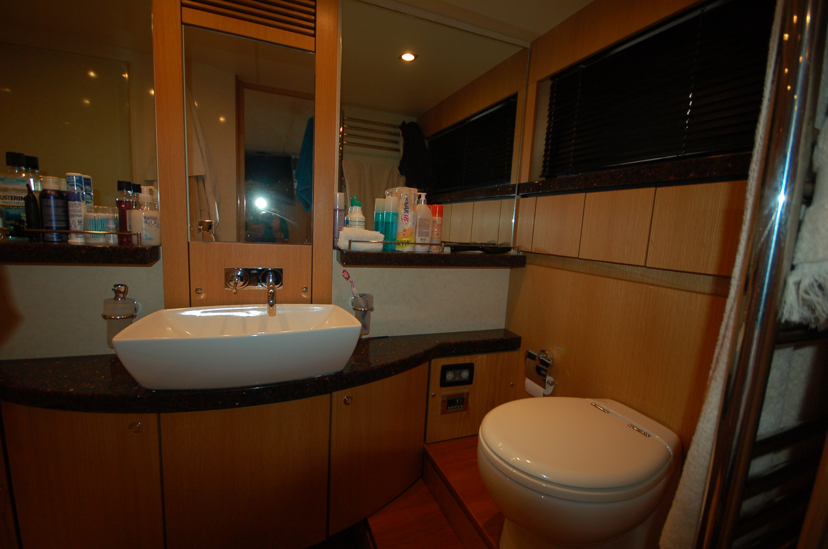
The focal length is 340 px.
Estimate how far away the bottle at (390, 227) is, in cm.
117.0
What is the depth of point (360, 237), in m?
1.106
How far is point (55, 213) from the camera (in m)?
0.840
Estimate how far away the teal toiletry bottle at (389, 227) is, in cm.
117.0
